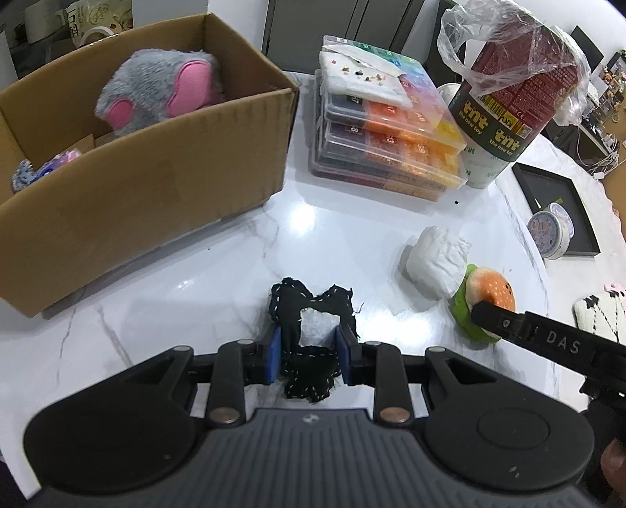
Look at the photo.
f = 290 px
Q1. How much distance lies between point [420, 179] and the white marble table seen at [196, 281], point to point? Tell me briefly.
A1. They're about 0.195 m apart.

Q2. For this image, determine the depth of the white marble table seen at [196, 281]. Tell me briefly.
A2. Maybe 0.176 m.

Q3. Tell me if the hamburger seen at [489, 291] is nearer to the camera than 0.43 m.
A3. Yes.

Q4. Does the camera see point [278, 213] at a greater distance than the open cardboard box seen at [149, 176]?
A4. Yes.

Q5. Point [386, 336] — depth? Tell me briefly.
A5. 0.187 m.

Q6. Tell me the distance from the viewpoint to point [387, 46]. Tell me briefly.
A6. That's 1.297 m.

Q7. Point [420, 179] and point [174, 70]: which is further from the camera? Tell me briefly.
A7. Point [420, 179] sits farther back.

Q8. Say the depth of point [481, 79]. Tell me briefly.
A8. 0.171 m.

